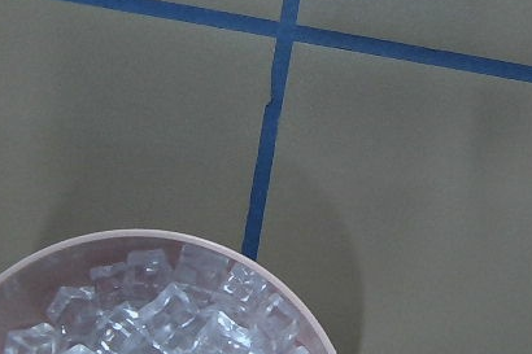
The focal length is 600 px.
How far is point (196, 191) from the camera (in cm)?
36.9
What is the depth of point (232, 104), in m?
0.368
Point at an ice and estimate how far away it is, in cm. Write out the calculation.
Position in the image: (31, 345)
Edges: (6, 344), (54, 353)
Span in pixels = sqrt((54 - 6)^2 + (353 - 344)^2) = 49 px
Actual span ≈ 2.4 cm
Depth = focal length * actual span / span in pixels = 600 * 2.4 / 49 = 29.4 cm
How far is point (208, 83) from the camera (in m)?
0.367
